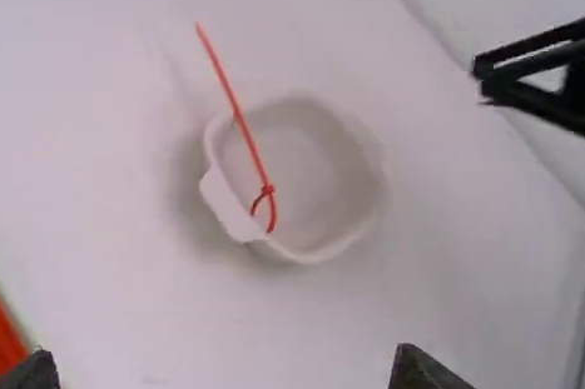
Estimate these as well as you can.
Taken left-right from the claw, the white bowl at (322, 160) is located 10 cm right.
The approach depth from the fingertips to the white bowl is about 39 cm.
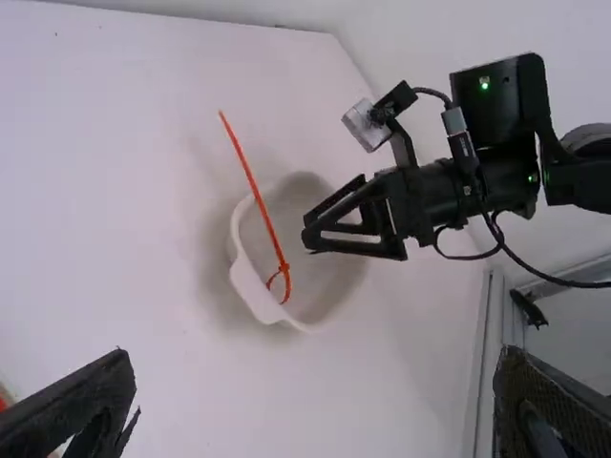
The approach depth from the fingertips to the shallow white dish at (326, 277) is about 30 cm.
